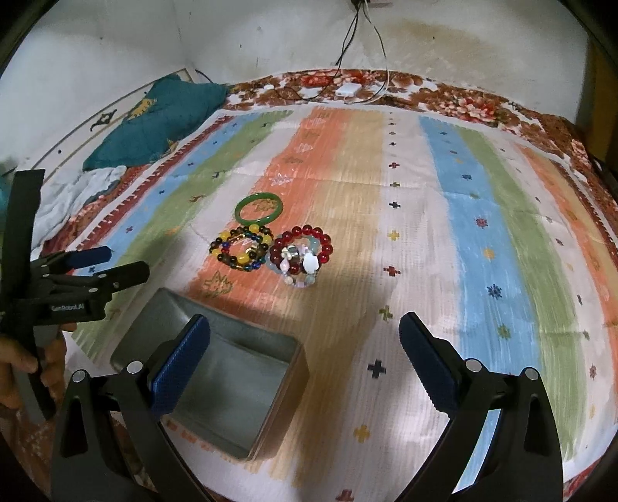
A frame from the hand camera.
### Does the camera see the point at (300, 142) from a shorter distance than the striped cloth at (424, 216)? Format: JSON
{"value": false}

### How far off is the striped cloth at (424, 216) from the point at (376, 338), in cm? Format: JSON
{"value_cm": 19.1}

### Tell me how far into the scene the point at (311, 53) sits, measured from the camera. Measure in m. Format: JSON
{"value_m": 0.773}

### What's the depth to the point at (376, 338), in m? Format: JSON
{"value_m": 0.201}

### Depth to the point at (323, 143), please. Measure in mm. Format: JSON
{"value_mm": 477}

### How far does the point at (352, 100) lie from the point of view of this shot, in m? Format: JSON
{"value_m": 0.673}

